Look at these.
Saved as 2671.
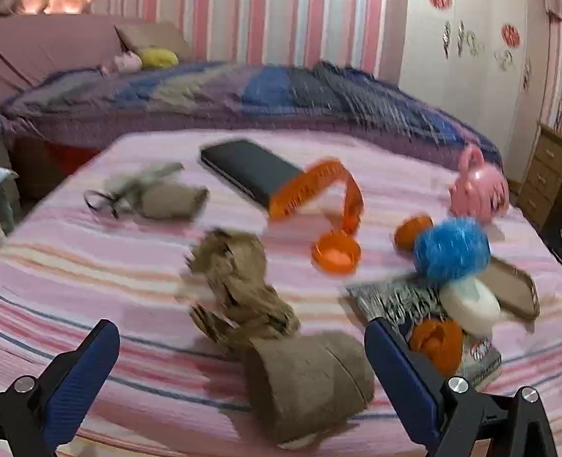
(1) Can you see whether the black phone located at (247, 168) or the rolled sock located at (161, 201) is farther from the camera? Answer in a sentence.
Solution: Seen from the camera, of the black phone located at (247, 168) and the rolled sock located at (161, 201) the further one is the black phone.
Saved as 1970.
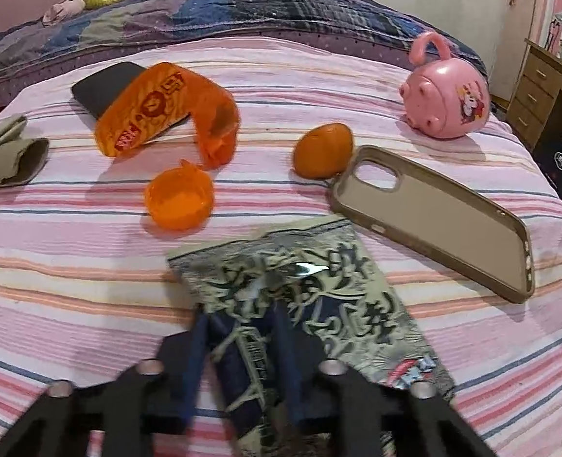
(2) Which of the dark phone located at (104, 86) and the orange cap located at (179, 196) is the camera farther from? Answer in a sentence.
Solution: Between the dark phone located at (104, 86) and the orange cap located at (179, 196), the object deeper in the scene is the dark phone.
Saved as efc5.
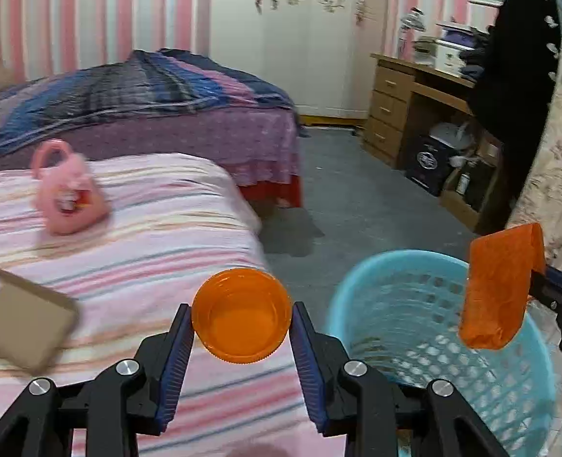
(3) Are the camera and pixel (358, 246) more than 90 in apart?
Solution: No.
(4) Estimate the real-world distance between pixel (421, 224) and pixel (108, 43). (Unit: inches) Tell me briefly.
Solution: Straight-line distance, pixel (421, 224) to pixel (108, 43): 106.8 in.
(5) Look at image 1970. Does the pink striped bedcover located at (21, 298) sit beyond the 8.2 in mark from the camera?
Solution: No.
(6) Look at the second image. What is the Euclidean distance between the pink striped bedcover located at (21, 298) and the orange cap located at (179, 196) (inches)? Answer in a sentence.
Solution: From the pink striped bedcover located at (21, 298) to the orange cap located at (179, 196) it is 4.3 in.
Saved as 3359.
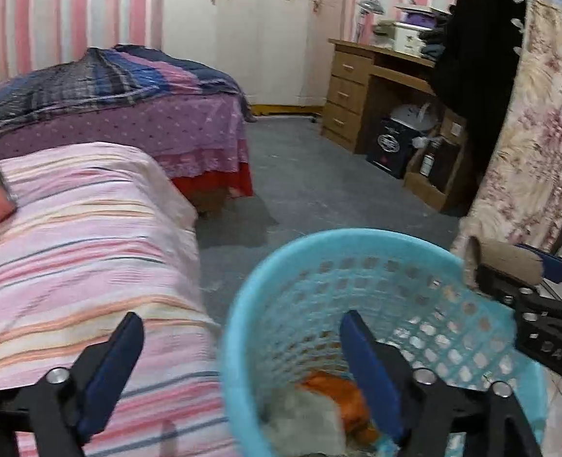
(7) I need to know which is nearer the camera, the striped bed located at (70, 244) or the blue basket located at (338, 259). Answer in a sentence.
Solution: Weighing the striped bed located at (70, 244) against the blue basket located at (338, 259) for camera distance, the nearer is the striped bed.
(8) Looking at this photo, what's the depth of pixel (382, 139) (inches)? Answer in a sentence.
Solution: The distance between the lens and pixel (382, 139) is 68.2 in.
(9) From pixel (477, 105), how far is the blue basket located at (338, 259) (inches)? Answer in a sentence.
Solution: A straight line from pixel (477, 105) to the blue basket located at (338, 259) would be 48.1 in long.
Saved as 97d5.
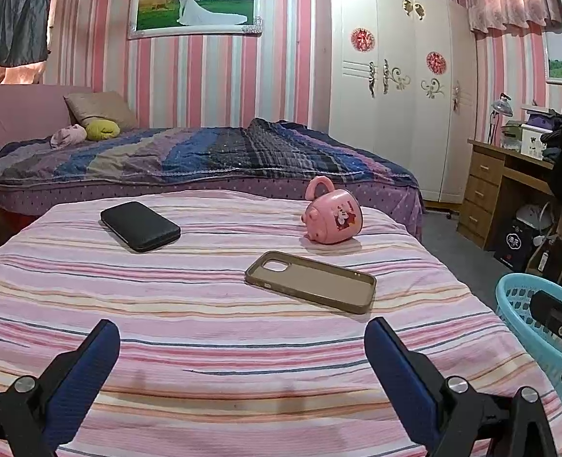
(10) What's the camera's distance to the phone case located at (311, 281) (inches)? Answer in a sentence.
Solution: The camera is separated from the phone case located at (311, 281) by 13.9 in.
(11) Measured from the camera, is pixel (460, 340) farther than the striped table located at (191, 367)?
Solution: Yes.
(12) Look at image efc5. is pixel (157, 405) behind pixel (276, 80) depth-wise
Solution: No.
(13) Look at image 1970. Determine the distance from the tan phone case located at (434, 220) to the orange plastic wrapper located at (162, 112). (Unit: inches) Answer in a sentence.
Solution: From the tan phone case located at (434, 220) to the orange plastic wrapper located at (162, 112) it is 7.6 in.
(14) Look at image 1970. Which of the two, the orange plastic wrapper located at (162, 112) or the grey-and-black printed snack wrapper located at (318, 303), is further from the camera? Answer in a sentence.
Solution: Between the orange plastic wrapper located at (162, 112) and the grey-and-black printed snack wrapper located at (318, 303), the more distant from the lens is the orange plastic wrapper.
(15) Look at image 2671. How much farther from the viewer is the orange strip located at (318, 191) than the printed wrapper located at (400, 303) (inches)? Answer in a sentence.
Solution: The depth offset of the orange strip located at (318, 191) relative to the printed wrapper located at (400, 303) is 3.6 in.
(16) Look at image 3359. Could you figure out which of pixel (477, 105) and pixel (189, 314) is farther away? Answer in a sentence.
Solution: Of pixel (477, 105) and pixel (189, 314), the camera is farther from pixel (477, 105).
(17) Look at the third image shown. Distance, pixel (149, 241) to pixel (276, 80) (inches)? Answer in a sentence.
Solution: Measured in 3D, the distance from pixel (149, 241) to pixel (276, 80) is 88.2 in.
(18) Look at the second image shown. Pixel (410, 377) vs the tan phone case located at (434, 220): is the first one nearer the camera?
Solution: Yes.
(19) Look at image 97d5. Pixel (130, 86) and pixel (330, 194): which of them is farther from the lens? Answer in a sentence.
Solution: Of pixel (130, 86) and pixel (330, 194), the more distant from the viewpoint is pixel (130, 86).
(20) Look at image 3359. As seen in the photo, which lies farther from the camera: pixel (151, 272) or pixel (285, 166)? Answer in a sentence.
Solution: Between pixel (151, 272) and pixel (285, 166), the greater distance from the camera belongs to pixel (285, 166).
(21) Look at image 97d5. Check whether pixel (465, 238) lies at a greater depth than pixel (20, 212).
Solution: Yes.
